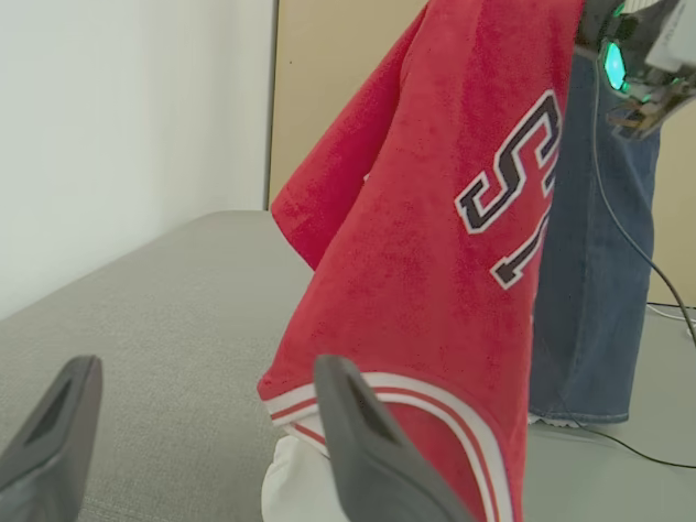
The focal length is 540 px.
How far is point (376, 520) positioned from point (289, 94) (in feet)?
5.541

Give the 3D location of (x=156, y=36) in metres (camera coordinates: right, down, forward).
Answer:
(-0.348, -0.416, 0.955)

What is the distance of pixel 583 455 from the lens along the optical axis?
106.1 centimetres

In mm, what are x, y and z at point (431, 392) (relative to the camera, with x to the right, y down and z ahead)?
(39, 65, 275)

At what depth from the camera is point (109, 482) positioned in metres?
0.352

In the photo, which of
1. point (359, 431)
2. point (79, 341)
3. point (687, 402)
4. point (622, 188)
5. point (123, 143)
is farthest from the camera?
point (687, 402)

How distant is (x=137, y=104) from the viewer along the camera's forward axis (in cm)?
91.1

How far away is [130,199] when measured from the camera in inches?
36.54

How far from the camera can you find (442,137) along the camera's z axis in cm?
26.7

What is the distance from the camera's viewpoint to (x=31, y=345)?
48.8 cm

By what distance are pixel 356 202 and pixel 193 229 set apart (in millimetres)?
800

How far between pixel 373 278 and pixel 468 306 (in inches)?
1.83

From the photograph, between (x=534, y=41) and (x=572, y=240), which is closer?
(x=534, y=41)

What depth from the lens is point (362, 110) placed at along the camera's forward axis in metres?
0.295

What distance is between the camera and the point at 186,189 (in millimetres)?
1172

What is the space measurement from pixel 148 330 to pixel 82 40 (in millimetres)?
482

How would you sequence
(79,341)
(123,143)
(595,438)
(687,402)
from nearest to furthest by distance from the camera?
(79,341) < (123,143) < (595,438) < (687,402)

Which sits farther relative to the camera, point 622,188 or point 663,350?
point 663,350

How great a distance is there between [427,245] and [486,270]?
3.0cm

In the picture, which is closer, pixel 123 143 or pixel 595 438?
pixel 123 143

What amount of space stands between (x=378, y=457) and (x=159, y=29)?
3.458 ft

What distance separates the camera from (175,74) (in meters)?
1.046

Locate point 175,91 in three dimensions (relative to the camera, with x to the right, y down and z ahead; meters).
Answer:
(-0.345, -0.345, 1.054)
